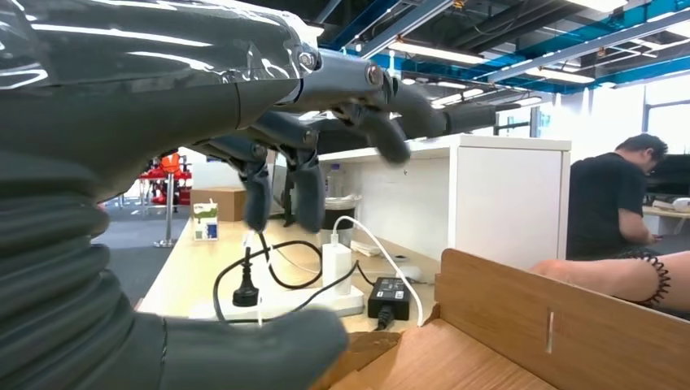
| depth of the spot at pixel <483, 117> | 50.3 centimeters |
